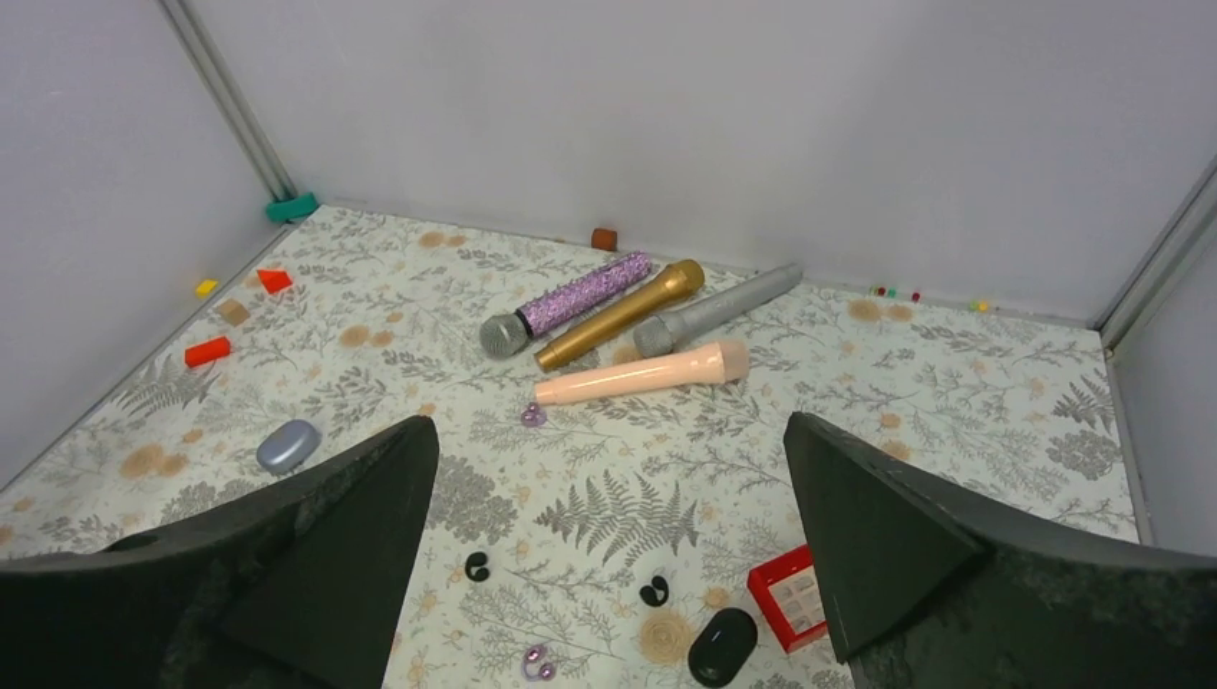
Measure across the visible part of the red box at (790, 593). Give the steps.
Actual size ~ 6.9 cm
Edge pixels: (775, 560), (812, 640)
Apparent size = sqrt((812 - 775)**2 + (640 - 560)**2) = 88 px
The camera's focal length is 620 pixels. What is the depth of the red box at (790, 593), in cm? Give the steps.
Distance from the camera = focal length * actual size / apparent size = 620 * 6.9 / 88 = 48.6 cm
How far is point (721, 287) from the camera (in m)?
0.804
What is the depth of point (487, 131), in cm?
81.3
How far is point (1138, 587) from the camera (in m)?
0.050
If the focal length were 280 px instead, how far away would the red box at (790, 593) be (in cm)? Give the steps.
Distance from the camera = focal length * actual size / apparent size = 280 * 6.9 / 88 = 22.0 cm
